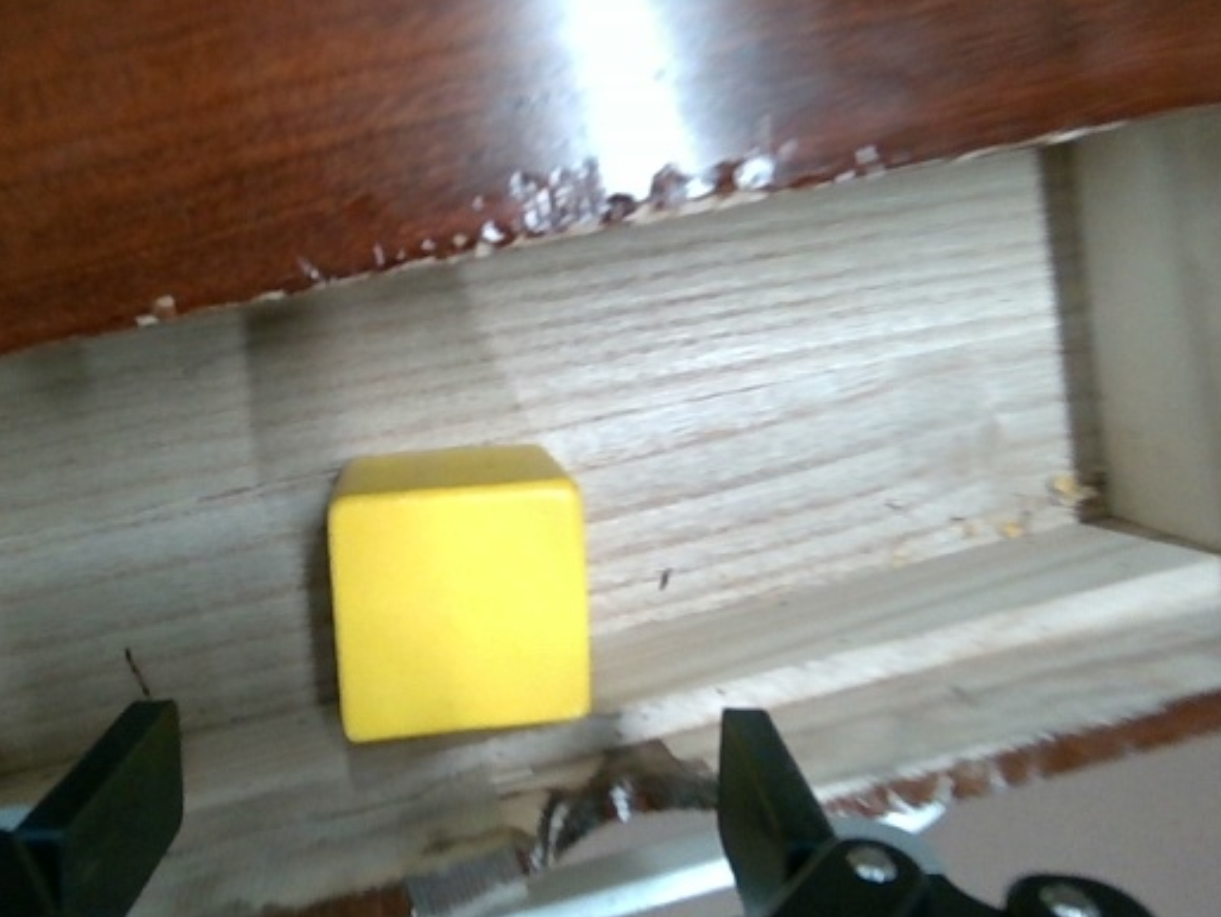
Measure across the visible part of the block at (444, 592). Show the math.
Actual size ≈ 5.1 cm
Opposite edges: (330, 602), (588, 581)
Size in the image = √((588 − 330)² + (602 − 581)²) = 259 px
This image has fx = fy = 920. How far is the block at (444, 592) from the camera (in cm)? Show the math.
Depth = focal length × actual size / size in the image = 920 × 5.1 / 259 = 18.1 cm
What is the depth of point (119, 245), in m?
0.132
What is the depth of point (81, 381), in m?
0.215
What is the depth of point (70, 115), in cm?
13.0
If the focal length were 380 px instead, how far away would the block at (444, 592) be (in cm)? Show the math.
Depth = focal length × actual size / size in the image = 380 × 5.1 / 259 = 7.5 cm
